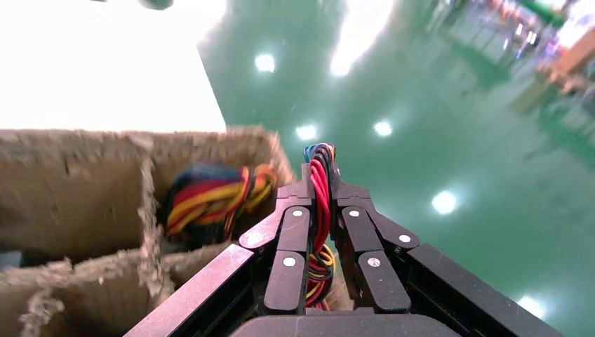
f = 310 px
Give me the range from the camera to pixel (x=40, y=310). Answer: Approximately 15.3 centimetres.
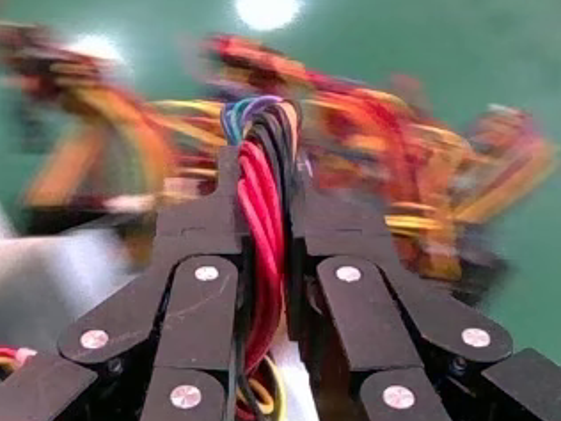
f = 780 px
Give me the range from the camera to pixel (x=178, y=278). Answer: Approximately 11.4 centimetres.
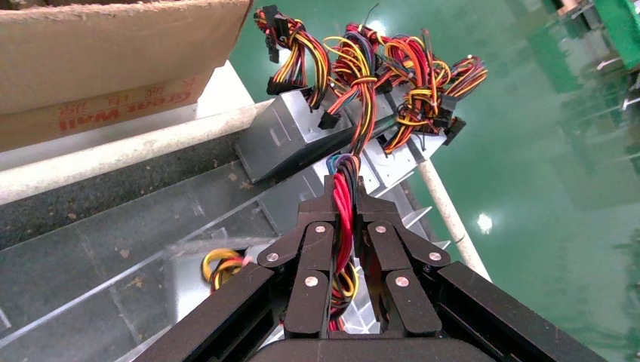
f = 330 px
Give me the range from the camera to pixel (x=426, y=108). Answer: Approximately 38.8 centimetres.
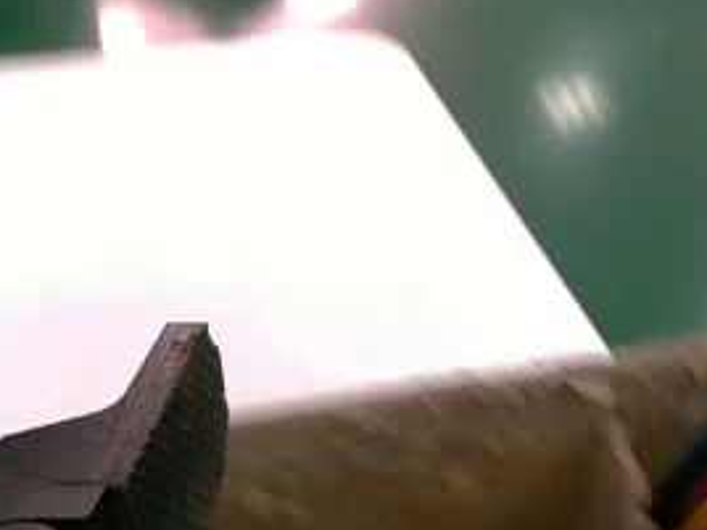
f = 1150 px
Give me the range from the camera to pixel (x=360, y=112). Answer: Approximately 88.8 centimetres.
